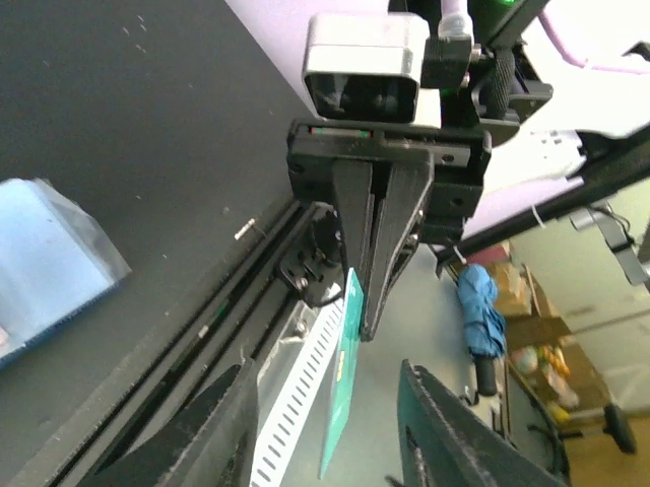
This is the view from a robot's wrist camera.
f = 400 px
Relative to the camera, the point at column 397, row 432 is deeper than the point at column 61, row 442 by 25.3cm.
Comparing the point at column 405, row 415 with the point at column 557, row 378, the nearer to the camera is the point at column 405, row 415.
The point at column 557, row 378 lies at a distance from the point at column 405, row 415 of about 414.1cm.
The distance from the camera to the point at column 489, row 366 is 72.1cm.
